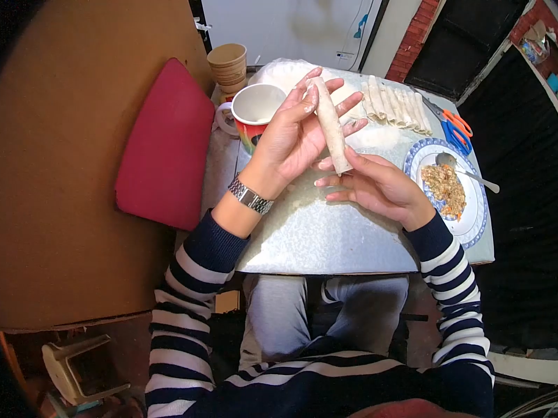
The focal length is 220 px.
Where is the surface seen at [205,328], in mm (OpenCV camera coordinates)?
(-93, 145, 222)

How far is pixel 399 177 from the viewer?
215 mm

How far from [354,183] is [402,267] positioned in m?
0.15

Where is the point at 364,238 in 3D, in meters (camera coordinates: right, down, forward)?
(0.128, 0.045, 0.303)

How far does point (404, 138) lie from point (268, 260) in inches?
13.48

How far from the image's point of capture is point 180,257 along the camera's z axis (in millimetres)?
241

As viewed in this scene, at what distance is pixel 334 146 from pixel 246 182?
10.6 cm

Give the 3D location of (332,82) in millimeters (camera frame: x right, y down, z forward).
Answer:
(58, -144, 207)

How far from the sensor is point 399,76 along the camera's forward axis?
2.611ft

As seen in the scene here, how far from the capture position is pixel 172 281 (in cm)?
23.5

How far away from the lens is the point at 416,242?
25.6 cm

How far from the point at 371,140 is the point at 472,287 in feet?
1.03

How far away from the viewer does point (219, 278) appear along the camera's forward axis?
0.848 ft

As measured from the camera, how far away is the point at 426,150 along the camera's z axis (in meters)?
0.32

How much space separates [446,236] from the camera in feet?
0.77

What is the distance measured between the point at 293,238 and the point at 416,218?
0.568 feet

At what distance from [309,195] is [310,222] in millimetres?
42

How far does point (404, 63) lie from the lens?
2.364ft
